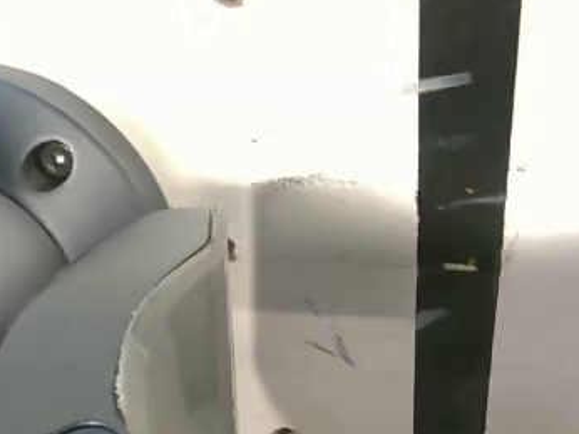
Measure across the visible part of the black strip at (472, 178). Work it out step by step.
Physical span ≈ 2.0 cm
Endpoints: (419, 175), (506, 181)
Span in pixels = √((506 - 419)² + (181 - 175)²) = 87 px
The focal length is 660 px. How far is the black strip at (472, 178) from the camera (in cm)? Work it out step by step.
Depth = focal length × physical span / span in pixels = 660 × 2.0 / 87 = 15.2 cm
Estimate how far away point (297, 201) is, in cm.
17.2
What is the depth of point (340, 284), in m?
0.181
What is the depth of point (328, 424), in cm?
20.8
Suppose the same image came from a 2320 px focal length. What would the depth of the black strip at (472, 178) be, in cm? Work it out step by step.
Depth = focal length × physical span / span in pixels = 2320 × 2.0 / 87 = 53.3 cm
